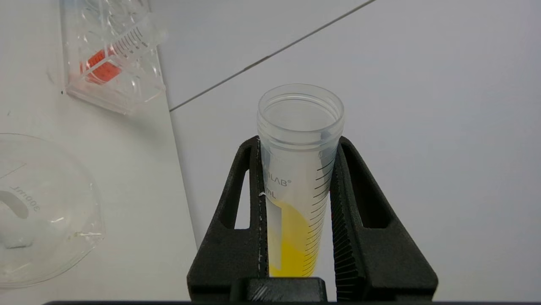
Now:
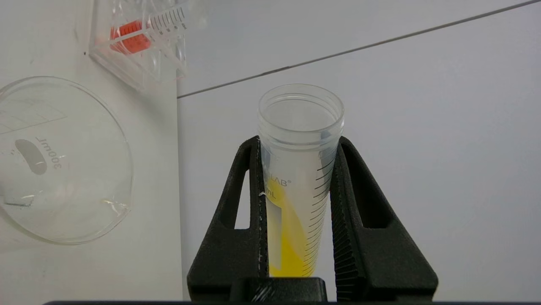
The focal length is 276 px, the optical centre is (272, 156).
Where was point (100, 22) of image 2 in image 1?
[71, 59]
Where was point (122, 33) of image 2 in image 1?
[91, 64]
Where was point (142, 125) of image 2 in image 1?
[135, 146]
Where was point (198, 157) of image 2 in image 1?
[198, 165]
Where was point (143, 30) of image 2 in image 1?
[107, 58]
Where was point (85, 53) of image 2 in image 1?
[62, 92]
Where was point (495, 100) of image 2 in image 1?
[491, 42]
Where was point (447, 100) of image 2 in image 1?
[437, 54]
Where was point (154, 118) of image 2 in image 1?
[148, 136]
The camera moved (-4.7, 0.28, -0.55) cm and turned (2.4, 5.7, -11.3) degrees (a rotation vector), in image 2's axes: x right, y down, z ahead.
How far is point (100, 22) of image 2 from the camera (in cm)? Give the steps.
Match in image 1: (71, 59)
Lens distortion: small
With the camera's turn undone = (71, 59) rotated by (-2.4, -5.7, 11.3) degrees = (54, 22)
Shift in x = 54 - 100 = -46 px
Pixels from centre = 54 - 272 = -218 px
Depth = (focal length * move right - pixels from centre * move ahead) / shift = (276 * (-4.7) - (-218) * (-0.55)) / (-46) = (-1297.2 - 119.9) / (-46) = -1417.1 / (-46) = 30.8 cm
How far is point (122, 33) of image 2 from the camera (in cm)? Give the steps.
Match in image 1: (91, 64)
Lens distortion: small
With the camera's turn undone = (91, 64) rotated by (-2.4, -5.7, 11.3) degrees = (75, 33)
Shift in x = 75 - 122 = -47 px
Pixels from centre = 75 - 272 = -197 px
Depth = (focal length * move right - pixels from centre * move ahead) / shift = (276 * (-4.7) - (-197) * (-0.55)) / (-47) = (-1297.2 - 108.35) / (-47) = -1405.55 / (-47) = 29.9 cm
